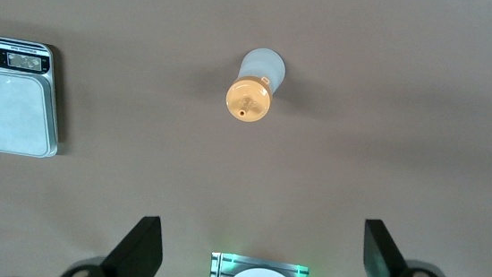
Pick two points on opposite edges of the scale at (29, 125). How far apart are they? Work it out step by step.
True size ≈ 19.5 cm
Edges: (28, 42), (28, 155)
Apparent size = 155 - 42 = 113 px
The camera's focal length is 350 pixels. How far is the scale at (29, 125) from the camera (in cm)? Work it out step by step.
Distance = focal length × true size / apparent size = 350 × 19.5 / 113 = 60.4 cm
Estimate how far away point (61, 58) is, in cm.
57.1
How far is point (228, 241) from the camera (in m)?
0.676
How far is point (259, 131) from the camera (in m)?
0.595
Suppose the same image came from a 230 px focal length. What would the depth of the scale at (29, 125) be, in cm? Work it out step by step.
Distance = focal length × true size / apparent size = 230 × 19.5 / 113 = 39.7 cm
